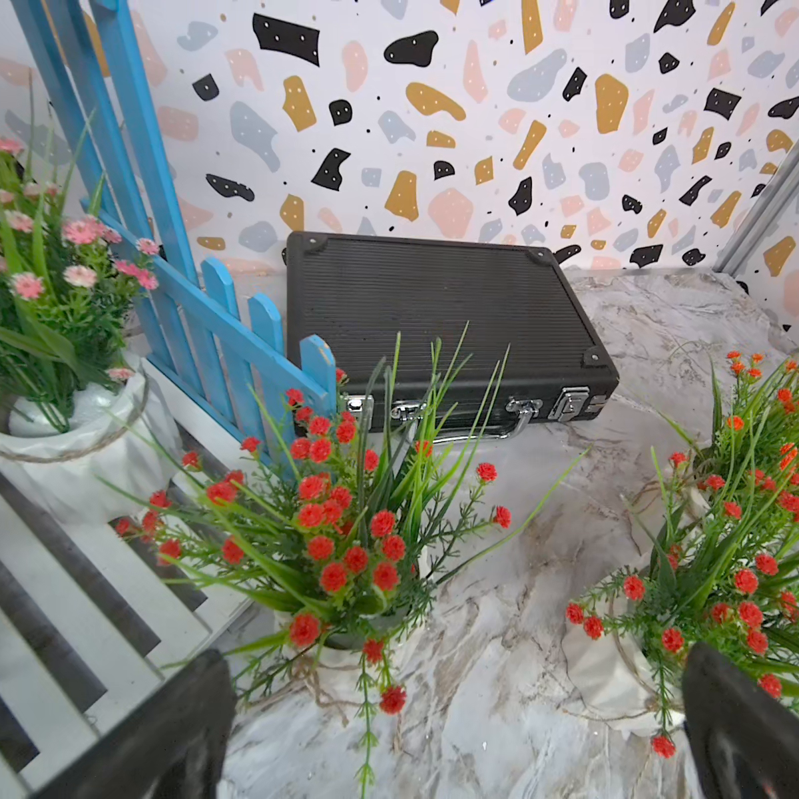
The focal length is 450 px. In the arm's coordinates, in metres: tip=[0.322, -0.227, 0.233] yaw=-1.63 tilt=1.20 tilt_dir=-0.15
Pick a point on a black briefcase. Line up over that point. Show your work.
Black briefcase: pixel (368, 287)
Where the gripper would land: (373, 770)
Error right in the picture ≈ -0.049 m
Error up in the picture ≈ 0.326 m
Picture right, in the arm's axes = (cos(yaw), sin(yaw)) = (cos(-1.63), sin(-1.63)) = (-0.059, -0.998)
Picture up, in the arm's axes = (-sin(yaw), cos(yaw)) = (0.998, -0.059)
Move = error right × picture right + error up × picture up = -0.049 × (-0.059, -0.998) + 0.326 × (0.998, -0.059) = (0.328, 0.030) m
Target = tip + move = (0.322, -0.227) + (0.328, 0.030) = (0.650, -0.197) m
Distance to move = √(0.328² + 0.030²) = 0.329 m
Lined up already (within 0.02 m)? 0.329 ≥ 0.02, so no
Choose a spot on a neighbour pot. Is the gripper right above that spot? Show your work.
Neighbour pot: pixel (62, 467)
Where the gripper would land: (373, 770)
Error right in the picture ≈ -0.188 m
Error up in the picture ≈ 0.115 m
Picture right, in the arm's axes = (cos(yaw), sin(yaw)) = (cos(-1.63), sin(-1.63)) = (-0.059, -0.998)
Picture up, in the arm's axes = (-sin(yaw), cos(yaw)) = (0.998, -0.059)
Move = error right × picture right + error up × picture up = -0.188 × (-0.059, -0.998) + 0.115 × (0.998, -0.059) = (0.126, 0.181) m
Target = tip + move = (0.322, -0.227) + (0.126, 0.181) = (0.448, -0.046) m
Distance to move = √(0.126² + 0.181²) = 0.221 m
Lined up (within 0.02 m)? 0.221 ≥ 0.02, so no
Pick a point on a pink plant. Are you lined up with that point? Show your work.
Pink plant: pixel (26, 284)
Where the gripper would land: (373, 770)
Error right in the picture ≈ -0.163 m
Error up in the picture ≈ 0.125 m
Picture right, in the arm's axes = (cos(yaw), sin(yaw)) = (cos(-1.63), sin(-1.63)) = (-0.059, -0.998)
Picture up, in the arm's axes = (-sin(yaw), cos(yaw)) = (0.998, -0.059)
Move = error right × picture right + error up × picture up = -0.163 × (-0.059, -0.998) + 0.125 × (0.998, -0.059) = (0.134, 0.155) m
Target = tip + move = (0.322, -0.227) + (0.134, 0.155) = (0.456, -0.072) m
Distance to move = √(0.134² + 0.155²) = 0.205 m
Lined up (within 0.02 m)? 0.205 ≥ 0.02, so no
